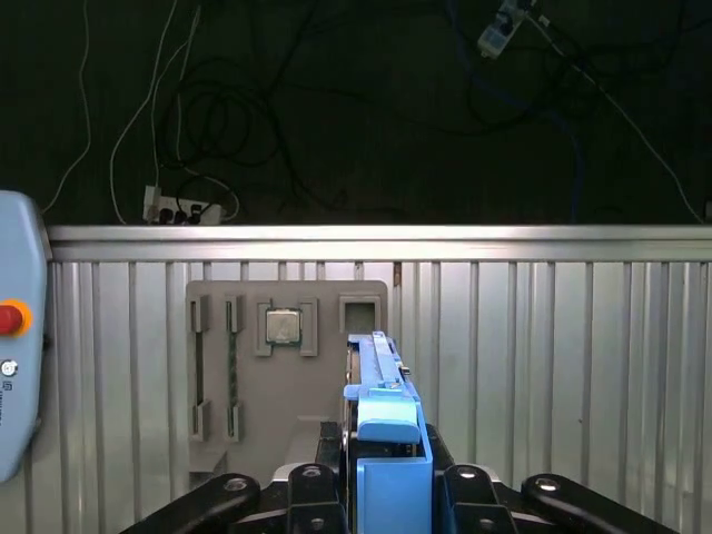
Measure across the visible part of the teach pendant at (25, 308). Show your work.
Real span ≈ 25.7 cm
Opposite edges: (25, 196), (25, 451)
Span in the image = 451 - 196 = 255 px
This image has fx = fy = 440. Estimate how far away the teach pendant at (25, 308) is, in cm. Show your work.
Distance = focal length · real span / span in the image = 440 · 25.7 / 255 = 44.3 cm
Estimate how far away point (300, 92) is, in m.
1.284
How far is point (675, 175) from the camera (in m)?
1.289
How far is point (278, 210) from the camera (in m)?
1.297
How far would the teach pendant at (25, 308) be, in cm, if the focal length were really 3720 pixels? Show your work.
Distance = focal length · real span / span in the image = 3720 · 25.7 / 255 = 374.9 cm
